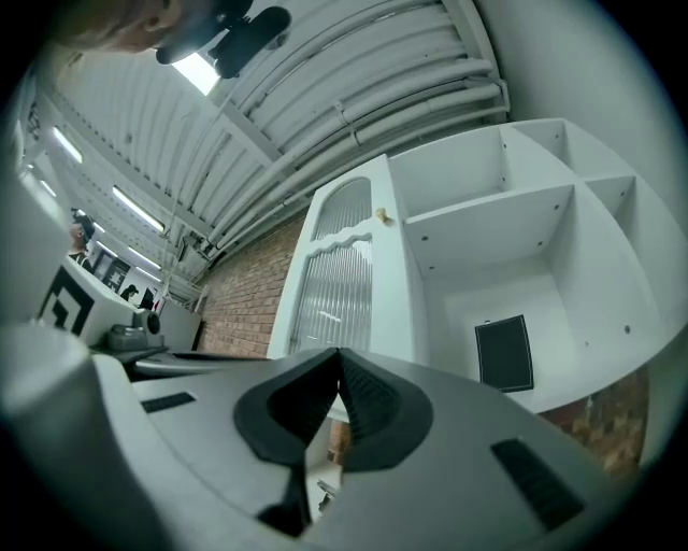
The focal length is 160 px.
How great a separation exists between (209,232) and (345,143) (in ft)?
8.762

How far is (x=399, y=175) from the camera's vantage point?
49.1cm

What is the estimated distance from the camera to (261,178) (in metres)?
1.155

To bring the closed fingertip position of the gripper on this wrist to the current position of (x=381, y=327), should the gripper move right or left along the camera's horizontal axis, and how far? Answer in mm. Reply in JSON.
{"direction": "right", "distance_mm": 59}

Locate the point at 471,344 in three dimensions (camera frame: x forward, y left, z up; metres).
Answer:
(0.306, -0.303, -0.175)

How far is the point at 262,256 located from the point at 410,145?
1.490 m

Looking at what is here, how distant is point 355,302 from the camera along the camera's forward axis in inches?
10.90

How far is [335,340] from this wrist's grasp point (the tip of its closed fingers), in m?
0.169

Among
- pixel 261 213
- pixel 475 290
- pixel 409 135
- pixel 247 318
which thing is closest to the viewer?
pixel 475 290

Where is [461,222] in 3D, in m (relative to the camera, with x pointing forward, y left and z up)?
(0.265, -0.227, 0.094)

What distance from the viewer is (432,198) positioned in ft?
1.774

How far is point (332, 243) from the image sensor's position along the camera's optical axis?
370 mm

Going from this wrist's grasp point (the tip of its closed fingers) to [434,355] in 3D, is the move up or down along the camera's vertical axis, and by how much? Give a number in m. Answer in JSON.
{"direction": "down", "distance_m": 0.157}

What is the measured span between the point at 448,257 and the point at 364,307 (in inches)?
10.15

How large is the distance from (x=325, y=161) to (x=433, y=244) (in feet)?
3.439

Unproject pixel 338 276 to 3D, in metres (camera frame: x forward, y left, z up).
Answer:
(0.328, 0.011, -0.010)

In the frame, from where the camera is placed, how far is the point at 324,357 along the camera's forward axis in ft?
0.311

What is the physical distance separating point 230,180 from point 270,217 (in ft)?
2.556

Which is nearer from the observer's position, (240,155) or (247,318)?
(247,318)

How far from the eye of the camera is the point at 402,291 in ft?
0.738

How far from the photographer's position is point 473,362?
28.5 cm

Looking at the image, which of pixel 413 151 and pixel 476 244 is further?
pixel 413 151

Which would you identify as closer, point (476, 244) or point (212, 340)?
point (476, 244)

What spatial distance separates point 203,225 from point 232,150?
1.605 meters

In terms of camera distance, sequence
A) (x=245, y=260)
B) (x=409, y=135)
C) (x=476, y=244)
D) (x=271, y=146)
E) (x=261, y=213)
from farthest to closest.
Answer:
(x=245, y=260), (x=261, y=213), (x=271, y=146), (x=409, y=135), (x=476, y=244)

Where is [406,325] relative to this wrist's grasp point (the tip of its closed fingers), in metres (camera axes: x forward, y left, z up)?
(0.092, -0.090, -0.018)

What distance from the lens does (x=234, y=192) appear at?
1.696m
